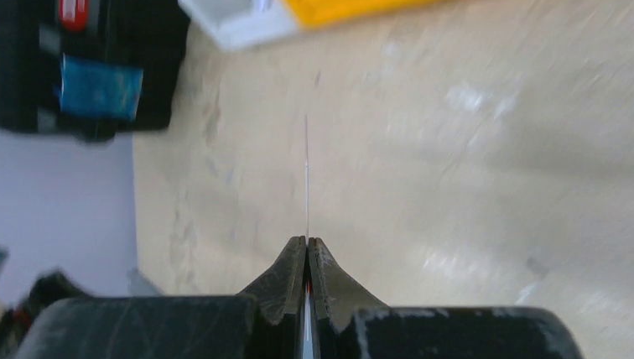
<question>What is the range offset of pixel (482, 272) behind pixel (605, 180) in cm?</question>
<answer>Around 5.1 centimeters.</answer>
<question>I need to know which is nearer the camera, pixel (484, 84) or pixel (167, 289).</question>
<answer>Pixel (484, 84).</answer>
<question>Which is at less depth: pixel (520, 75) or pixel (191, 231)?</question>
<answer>Pixel (520, 75).</answer>
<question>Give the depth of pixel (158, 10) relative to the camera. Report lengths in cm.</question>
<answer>Around 42.9 centimeters.</answer>
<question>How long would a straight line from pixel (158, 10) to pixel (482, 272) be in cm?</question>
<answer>Around 44.0 centimeters.</answer>
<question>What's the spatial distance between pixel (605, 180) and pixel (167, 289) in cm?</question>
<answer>Around 63.2 centimeters.</answer>
